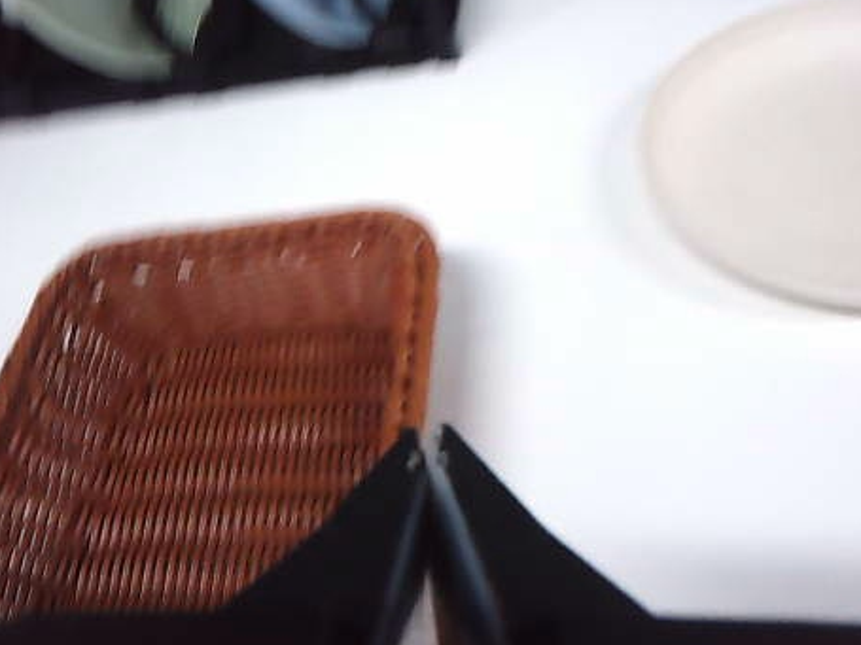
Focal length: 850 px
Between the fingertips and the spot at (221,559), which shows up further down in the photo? The spot at (221,559) is further down in the photo.
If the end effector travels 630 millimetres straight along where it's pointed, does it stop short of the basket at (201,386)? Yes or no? No
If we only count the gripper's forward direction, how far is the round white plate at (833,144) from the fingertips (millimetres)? The forward distance from the fingertips along the approach axis to the round white plate at (833,144) is 306 millimetres.
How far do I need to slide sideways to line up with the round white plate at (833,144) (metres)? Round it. The TCP must translate sideways to align with the round white plate at (833,144), by 0.20 metres to the right.
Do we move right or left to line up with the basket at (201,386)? The side of the gripper that the basket at (201,386) is on is the left.
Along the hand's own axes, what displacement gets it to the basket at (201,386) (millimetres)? Measured from the fingertips in the end effector's frame, the basket at (201,386) lies 112 millimetres to the left, 126 millimetres down and 268 millimetres forward.
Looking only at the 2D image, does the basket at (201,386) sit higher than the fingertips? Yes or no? Yes.
